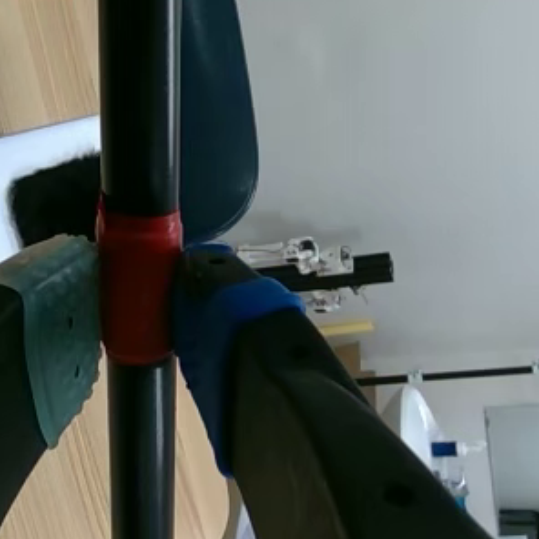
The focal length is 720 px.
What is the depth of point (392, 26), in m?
1.402
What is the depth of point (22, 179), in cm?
34.4
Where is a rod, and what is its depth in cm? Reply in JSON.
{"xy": [135, 35], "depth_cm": 10.8}
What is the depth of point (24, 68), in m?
0.494
